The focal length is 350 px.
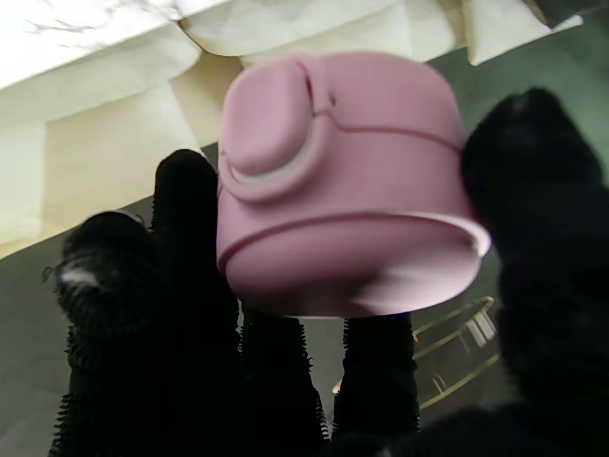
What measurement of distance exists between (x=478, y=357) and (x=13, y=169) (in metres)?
0.84

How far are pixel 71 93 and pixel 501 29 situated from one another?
77.8 centimetres

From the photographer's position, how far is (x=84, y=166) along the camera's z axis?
1.537 feet

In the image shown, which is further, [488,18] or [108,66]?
[488,18]

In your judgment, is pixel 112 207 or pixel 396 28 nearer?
pixel 112 207

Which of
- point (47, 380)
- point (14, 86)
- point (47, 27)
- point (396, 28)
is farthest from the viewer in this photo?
point (396, 28)

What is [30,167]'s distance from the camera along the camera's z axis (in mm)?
438

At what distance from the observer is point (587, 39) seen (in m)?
0.81

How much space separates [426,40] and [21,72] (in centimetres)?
64.9

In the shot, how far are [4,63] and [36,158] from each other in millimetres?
158

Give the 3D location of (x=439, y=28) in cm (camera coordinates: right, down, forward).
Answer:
(25.3, -37.6, 67.6)

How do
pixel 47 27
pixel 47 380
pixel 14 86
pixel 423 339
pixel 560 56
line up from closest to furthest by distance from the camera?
pixel 47 27, pixel 14 86, pixel 47 380, pixel 423 339, pixel 560 56

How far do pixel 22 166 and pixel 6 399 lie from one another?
1.020 feet

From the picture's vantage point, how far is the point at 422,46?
0.67 meters

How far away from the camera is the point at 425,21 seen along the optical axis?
66.5 cm

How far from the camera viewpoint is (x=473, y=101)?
28.71 inches

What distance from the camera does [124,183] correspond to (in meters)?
0.49

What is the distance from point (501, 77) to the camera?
0.74 meters

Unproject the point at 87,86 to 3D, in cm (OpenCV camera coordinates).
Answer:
(-30.3, -19.8, 46.1)

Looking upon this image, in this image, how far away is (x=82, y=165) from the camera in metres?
0.47

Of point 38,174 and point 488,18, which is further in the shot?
point 488,18

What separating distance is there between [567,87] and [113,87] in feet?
2.98

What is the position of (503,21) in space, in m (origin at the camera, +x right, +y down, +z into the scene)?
(0.386, -0.403, 0.710)
